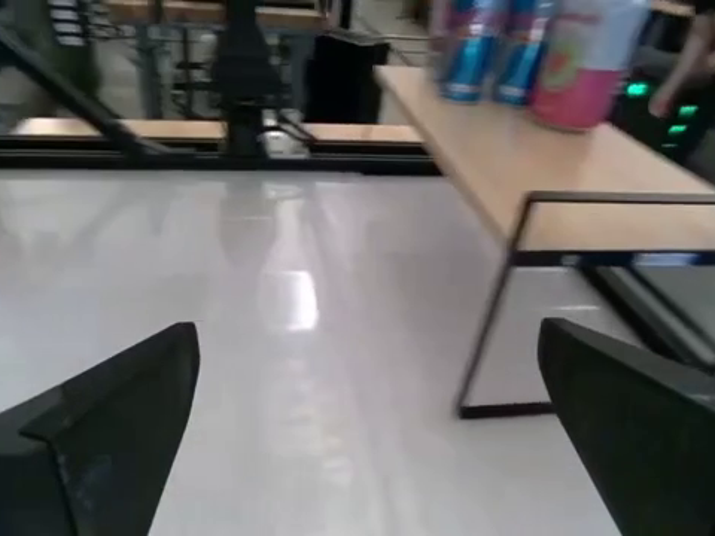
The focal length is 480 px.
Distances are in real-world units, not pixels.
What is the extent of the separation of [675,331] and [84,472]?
49.9 centimetres

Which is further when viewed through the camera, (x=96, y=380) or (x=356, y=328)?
(x=356, y=328)

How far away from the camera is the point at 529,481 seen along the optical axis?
12.79 inches

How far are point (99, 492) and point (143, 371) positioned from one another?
0.062ft

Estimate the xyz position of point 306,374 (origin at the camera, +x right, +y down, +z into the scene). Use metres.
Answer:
(-0.040, 0.083, 0.376)

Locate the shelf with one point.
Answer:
(595, 188)

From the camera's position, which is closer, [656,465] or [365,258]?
[656,465]

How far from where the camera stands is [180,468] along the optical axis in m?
0.30

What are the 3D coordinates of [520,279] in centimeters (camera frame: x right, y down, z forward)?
(16.8, 1.1, 51.4)

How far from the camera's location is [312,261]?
0.50 meters

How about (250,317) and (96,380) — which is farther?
(250,317)

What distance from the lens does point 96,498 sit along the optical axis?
6.5 cm

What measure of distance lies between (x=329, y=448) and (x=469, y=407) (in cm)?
10.8

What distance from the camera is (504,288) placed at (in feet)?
0.97

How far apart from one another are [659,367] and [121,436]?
8.7 centimetres

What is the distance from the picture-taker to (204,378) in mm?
360

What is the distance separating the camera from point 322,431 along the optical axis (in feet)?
1.10

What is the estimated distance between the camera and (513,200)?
12.94 inches
